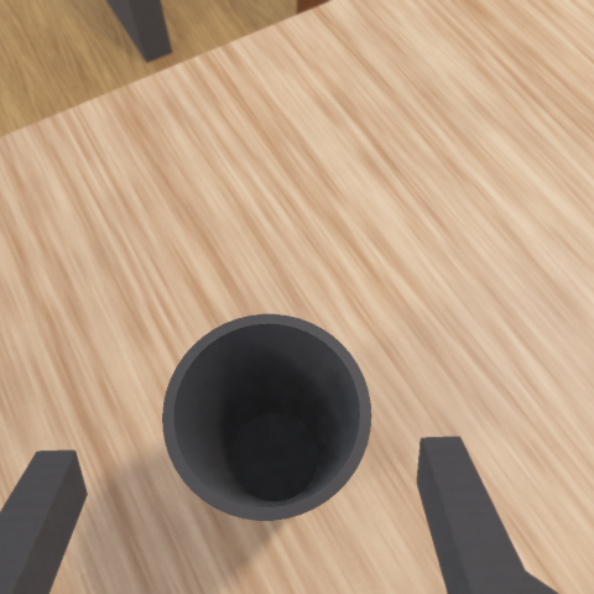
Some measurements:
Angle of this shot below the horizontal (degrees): 64
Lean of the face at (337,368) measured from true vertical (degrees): 7
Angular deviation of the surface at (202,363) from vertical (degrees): 7
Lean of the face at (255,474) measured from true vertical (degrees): 90
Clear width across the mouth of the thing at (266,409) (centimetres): 5.6
